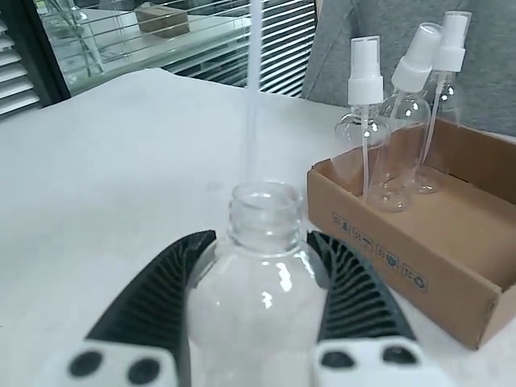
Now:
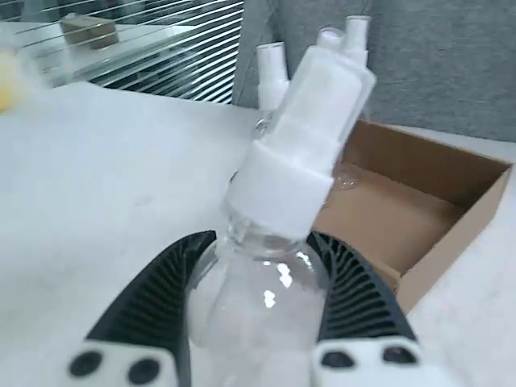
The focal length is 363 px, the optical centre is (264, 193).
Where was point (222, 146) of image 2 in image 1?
[292, 140]
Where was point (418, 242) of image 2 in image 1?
[507, 257]
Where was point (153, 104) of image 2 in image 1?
[223, 93]
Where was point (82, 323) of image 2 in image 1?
hidden
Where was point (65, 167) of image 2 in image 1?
[142, 149]
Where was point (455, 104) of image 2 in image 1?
out of view
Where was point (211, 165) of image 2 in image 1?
[281, 158]
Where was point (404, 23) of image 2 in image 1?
[504, 22]
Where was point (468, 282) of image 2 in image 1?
out of view
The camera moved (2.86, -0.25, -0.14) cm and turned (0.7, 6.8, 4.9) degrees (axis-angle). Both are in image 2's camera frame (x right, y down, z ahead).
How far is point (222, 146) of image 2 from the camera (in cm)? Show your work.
Same point in image 1: (292, 140)
Lens distortion: small
Without the rotation = (292, 140) rotated by (-0.7, -6.8, -4.9) degrees = (244, 144)
Disparity in x = 244 - 222 = 22 px
Pixels from centre = 244 - 264 = -20 px
Depth = (focal length * move right - pixels from centre * move ahead) / disparity = (363 * 2.86 - (-20) * (-0.14)) / 22 = (1038.18 - 2.8) / 22 = 1035.38 / 22 = 47.1 cm
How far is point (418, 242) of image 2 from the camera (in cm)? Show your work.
Same point in image 1: (507, 257)
Lens distortion: small
Without the rotation = (507, 257) rotated by (-0.7, -6.8, -4.9) degrees = (454, 239)
Disparity in x = 454 - 418 = 36 px
Pixels from centre = 454 - 264 = 190 px
Depth = (focal length * move right - pixels from centre * move ahead) / disparity = (363 * 2.86 - 190 * (-0.14)) / 36 = (1038.18 - (-26.6)) / 36 = 1064.78 / 36 = 29.6 cm
